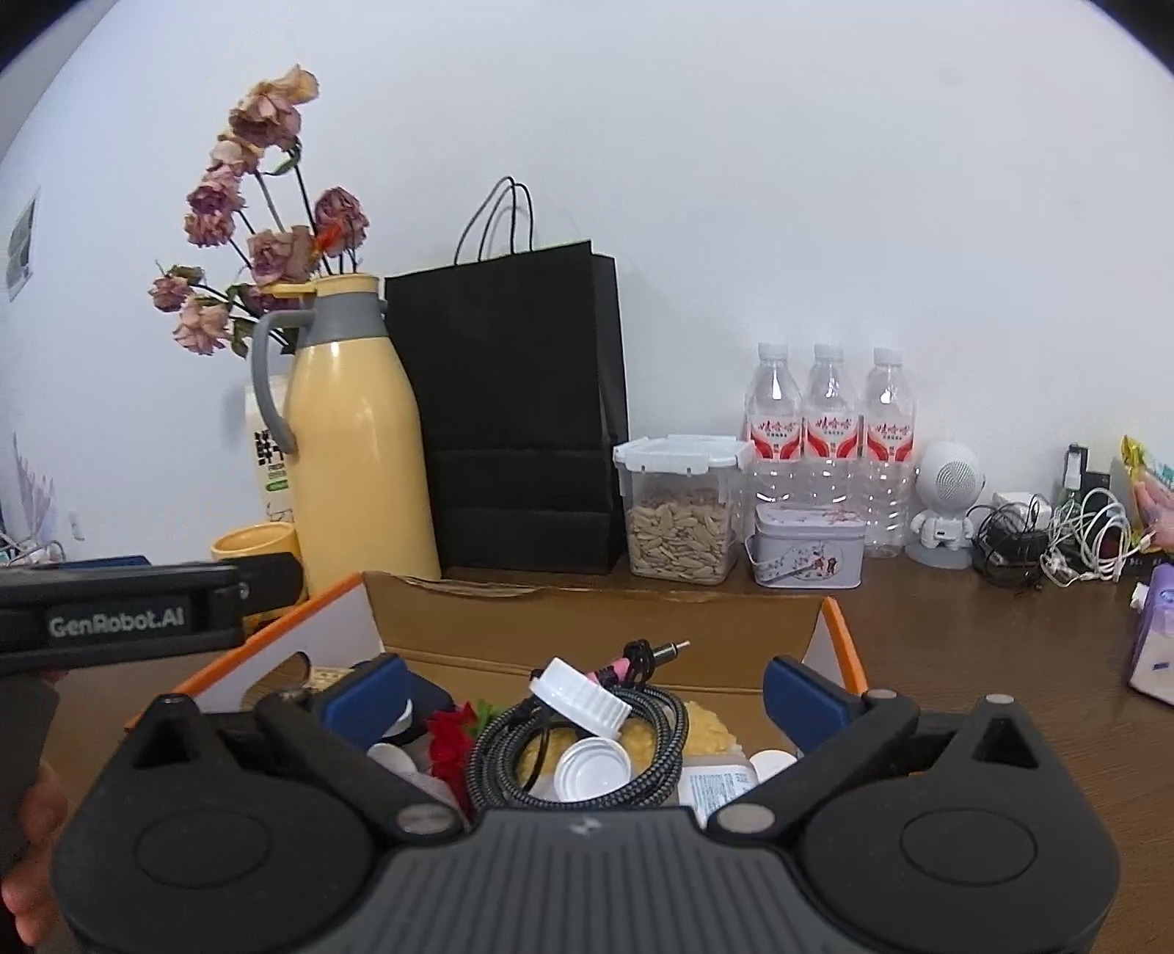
The bottle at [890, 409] vs the white ribbed cap at [560, 687]: smaller in real life is the white ribbed cap.
the depth move for the bottle to reach the white ribbed cap at [560, 687], relative to the camera, is closer
direction to move the white ribbed cap at [560, 687] to reach the bottle, left or right: right
